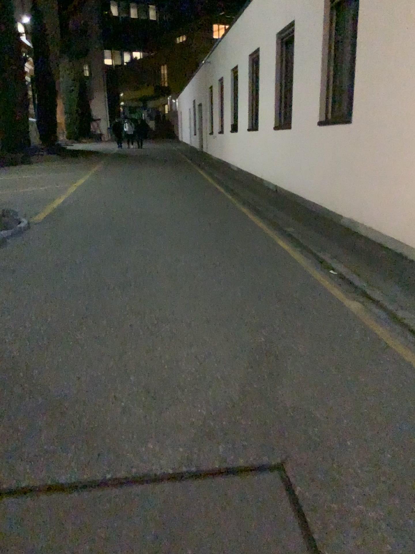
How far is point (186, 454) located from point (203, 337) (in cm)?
117

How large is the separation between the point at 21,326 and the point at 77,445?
1.44 meters

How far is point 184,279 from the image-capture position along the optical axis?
4230 mm

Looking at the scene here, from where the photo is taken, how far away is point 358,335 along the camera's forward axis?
3160mm

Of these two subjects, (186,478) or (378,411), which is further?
(378,411)

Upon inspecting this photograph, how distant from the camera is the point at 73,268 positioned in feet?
14.7

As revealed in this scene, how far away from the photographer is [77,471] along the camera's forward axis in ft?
6.30

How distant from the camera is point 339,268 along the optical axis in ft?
14.8

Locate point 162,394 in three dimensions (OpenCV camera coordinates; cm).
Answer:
(-24, 66, 247)

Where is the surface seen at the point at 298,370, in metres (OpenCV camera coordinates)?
(0.54, 0.59, 2.71)

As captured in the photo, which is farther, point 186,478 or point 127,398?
point 127,398

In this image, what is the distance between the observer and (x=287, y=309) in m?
3.60

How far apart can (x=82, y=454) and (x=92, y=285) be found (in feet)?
7.16

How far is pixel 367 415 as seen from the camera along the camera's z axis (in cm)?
229

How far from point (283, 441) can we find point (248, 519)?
1.56 feet

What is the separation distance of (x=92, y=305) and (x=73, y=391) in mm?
1230

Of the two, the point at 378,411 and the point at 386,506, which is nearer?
the point at 386,506

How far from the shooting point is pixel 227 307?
3635 millimetres

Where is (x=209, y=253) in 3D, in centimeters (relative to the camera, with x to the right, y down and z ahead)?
(3, -19, 500)

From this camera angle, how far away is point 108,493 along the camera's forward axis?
5.93 feet

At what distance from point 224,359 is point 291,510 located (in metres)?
1.19
